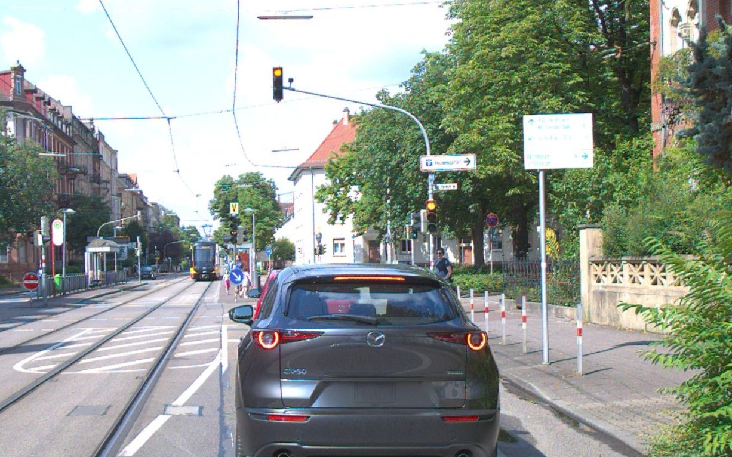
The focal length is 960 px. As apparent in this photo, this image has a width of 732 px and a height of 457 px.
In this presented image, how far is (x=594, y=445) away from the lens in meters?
8.80

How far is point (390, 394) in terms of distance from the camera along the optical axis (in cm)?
611

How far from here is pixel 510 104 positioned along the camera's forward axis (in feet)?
108

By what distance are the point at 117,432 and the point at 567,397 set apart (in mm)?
5502

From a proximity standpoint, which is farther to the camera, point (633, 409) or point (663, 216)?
point (663, 216)

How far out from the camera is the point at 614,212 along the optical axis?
1970 cm

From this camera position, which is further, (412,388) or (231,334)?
(231,334)

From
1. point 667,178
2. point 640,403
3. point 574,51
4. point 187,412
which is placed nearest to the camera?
point 187,412

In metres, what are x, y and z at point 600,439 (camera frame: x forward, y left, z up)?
(9.10, -2.19, -1.88)

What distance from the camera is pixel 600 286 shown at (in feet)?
67.9

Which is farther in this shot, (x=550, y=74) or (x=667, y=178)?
(x=550, y=74)

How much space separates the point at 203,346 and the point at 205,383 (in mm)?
5399

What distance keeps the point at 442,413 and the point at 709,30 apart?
27.2 feet

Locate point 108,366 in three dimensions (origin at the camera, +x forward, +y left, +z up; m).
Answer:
(14.41, 3.90, -1.99)

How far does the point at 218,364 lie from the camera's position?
48.8 feet

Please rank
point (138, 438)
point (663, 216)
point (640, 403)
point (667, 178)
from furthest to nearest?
1. point (667, 178)
2. point (663, 216)
3. point (640, 403)
4. point (138, 438)

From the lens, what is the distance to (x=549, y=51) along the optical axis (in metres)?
32.2

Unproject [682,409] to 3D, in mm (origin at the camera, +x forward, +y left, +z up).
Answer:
(8215, -2661, -1456)

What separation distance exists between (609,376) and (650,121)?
83.6 feet

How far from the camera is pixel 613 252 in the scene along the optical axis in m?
19.9

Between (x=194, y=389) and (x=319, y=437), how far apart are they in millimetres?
6214

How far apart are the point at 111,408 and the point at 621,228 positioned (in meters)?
12.5

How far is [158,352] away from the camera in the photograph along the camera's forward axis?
16.5 meters
